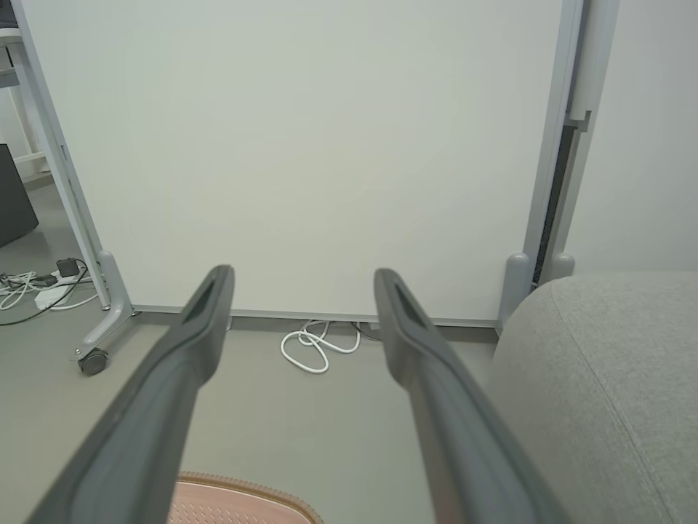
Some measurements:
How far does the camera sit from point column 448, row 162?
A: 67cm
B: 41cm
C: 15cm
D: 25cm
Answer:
A
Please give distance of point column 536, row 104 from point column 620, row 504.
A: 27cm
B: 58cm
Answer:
B
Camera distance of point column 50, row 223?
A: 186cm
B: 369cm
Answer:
A
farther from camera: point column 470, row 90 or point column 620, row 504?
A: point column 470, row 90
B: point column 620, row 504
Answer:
A
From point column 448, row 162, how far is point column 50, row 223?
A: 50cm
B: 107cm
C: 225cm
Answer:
C
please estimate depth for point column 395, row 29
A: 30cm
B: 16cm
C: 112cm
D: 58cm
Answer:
D
